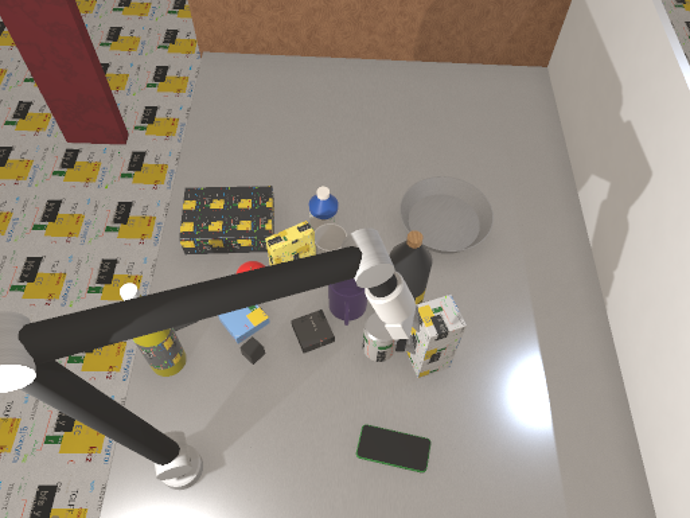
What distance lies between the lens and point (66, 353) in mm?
690

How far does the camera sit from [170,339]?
1201 millimetres

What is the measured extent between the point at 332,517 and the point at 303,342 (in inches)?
14.43

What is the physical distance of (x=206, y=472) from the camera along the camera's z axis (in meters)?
1.19

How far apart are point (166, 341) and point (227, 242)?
329 mm

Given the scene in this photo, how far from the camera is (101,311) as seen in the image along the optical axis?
0.71 m

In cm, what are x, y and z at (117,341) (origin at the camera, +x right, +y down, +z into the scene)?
(-26.9, 9.8, 72.1)

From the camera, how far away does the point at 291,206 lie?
5.117ft

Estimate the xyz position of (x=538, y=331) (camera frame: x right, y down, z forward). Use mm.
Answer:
(453, 170, 1368)

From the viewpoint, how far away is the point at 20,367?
651mm

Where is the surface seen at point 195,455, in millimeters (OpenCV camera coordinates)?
(-291, 384, 1171)

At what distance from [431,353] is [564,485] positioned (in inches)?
14.98

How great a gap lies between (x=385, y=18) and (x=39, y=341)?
56.27 inches

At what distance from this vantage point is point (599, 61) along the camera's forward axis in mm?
1494

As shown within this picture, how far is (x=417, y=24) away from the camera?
1782 mm

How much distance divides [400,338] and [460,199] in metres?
0.68

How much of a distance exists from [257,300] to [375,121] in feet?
3.48

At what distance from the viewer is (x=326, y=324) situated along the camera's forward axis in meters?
1.34
